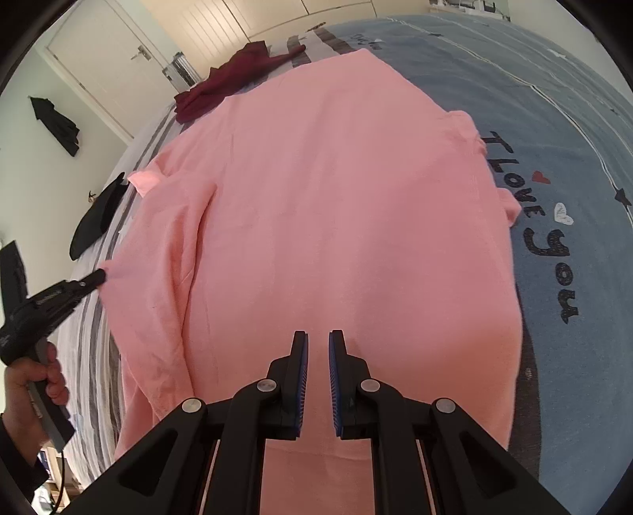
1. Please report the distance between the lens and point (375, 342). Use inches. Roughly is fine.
Depth: 5 inches.
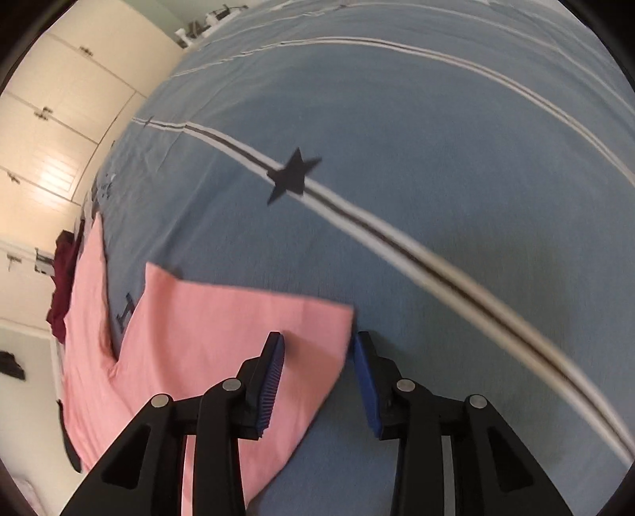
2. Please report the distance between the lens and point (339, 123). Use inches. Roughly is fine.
Depth: 6 inches.
